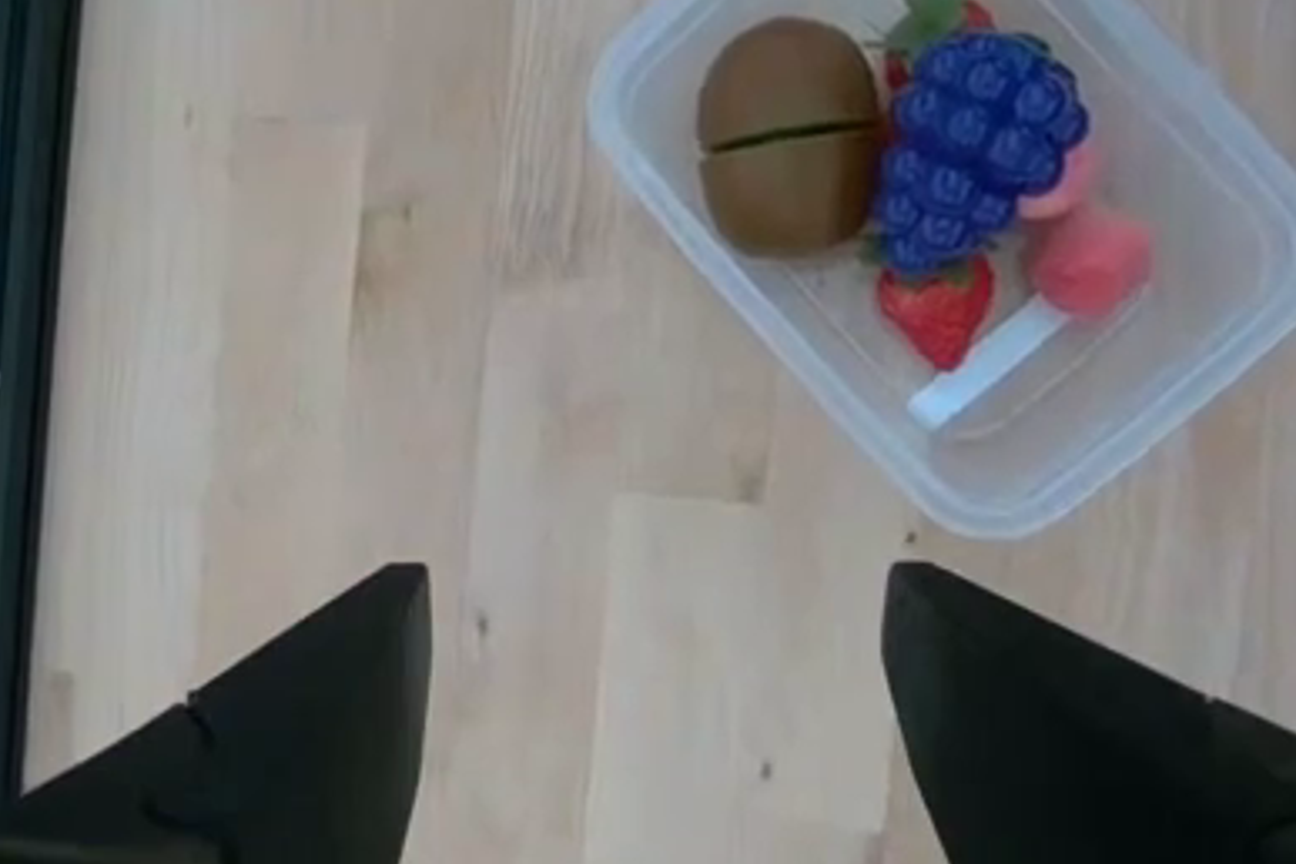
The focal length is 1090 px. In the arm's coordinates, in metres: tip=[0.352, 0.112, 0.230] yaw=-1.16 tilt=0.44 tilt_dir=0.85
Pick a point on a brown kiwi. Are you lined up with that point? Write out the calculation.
Brown kiwi: pixel (785, 122)
Going straight down, the gripper lands at: (749, 527)
Offset right in the picture: about 0.011 m
Offset up in the picture: about 0.111 m
Picture right, in the arm's axes = (cos(yaw), sin(yaw)) = (cos(-1.16), sin(-1.16)) = (0.399, -0.917)
Picture up, in the arm's axes = (-sin(yaw), cos(yaw)) = (0.917, 0.399)
Move = offset right * picture right + offset up * picture up = 0.011 * (0.399, -0.917) + 0.111 * (0.917, 0.399) = (0.106, 0.034) m
Target = tip + move = (0.352, 0.112) + (0.106, 0.034) = (0.458, 0.146) m
Length of the move = sqrt(0.106^2 + 0.034^2) = 0.111 m
Lined up (within 0.02 m)? 0.111 >= 0.02, so no
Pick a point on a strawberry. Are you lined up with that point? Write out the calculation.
Strawberry: pixel (936, 306)
Going straight down, the gripper lands at: (749, 527)
Offset right in the picture: about 0.052 m
Offset up in the picture: about 0.062 m
Picture right, in the arm's axes = (cos(yaw), sin(yaw)) = (cos(-1.16), sin(-1.16)) = (0.399, -0.917)
Picture up, in the arm's axes = (-sin(yaw), cos(yaw)) = (0.917, 0.399)
Move = offset right * picture right + offset up * picture up = 0.052 * (0.399, -0.917) + 0.062 * (0.917, 0.399) = (0.078, -0.023) m
Target = tip + move = (0.352, 0.112) + (0.078, -0.023) = (0.430, 0.089) m
Length of the move = sqrt(0.078^2 + (-0.023)^2) = 0.081 m
Lined up (within 0.02 m)? 0.081 >= 0.02, so no
